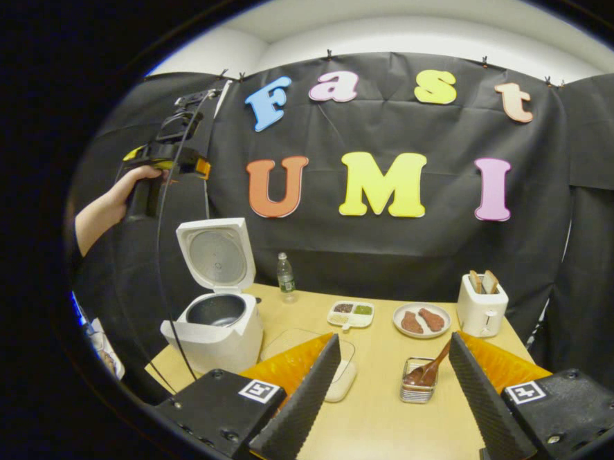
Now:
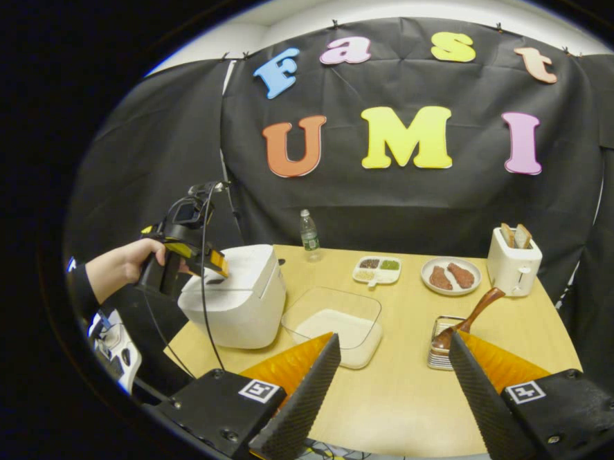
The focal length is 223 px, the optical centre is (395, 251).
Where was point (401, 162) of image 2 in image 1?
[377, 210]
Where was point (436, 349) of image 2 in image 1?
[407, 386]
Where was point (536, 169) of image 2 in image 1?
[504, 215]
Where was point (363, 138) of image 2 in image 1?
[342, 183]
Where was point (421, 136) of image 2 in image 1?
[396, 184]
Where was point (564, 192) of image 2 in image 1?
[533, 234]
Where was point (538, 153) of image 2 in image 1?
[507, 198]
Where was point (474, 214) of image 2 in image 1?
[444, 262]
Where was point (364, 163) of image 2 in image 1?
[341, 210]
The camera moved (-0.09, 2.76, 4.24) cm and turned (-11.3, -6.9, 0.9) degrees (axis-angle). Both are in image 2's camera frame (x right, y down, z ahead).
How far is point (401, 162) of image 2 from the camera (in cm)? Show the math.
In image 1: (377, 210)
Lens distortion: too large to triangulate
Depth: about 82.0 cm
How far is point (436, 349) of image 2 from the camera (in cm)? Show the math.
In image 1: (407, 386)
Lens distortion: too large to triangulate
Depth: about 39.6 cm
